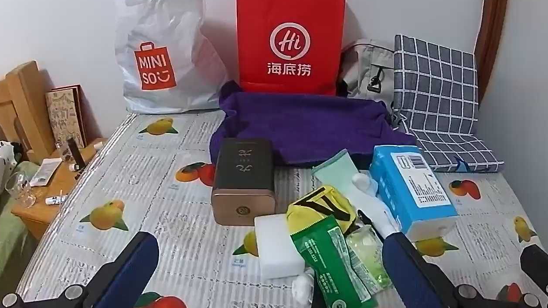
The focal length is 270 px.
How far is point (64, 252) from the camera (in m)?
0.29
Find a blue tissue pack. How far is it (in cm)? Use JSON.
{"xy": [412, 192], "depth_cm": 33.6}
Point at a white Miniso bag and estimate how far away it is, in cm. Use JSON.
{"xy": [172, 70], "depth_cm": 48.6}
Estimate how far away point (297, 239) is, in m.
0.29
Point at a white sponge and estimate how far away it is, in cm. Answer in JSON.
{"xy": [279, 257], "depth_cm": 28.5}
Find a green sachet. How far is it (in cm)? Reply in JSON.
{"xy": [320, 243], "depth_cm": 28.2}
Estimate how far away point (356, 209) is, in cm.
38.6
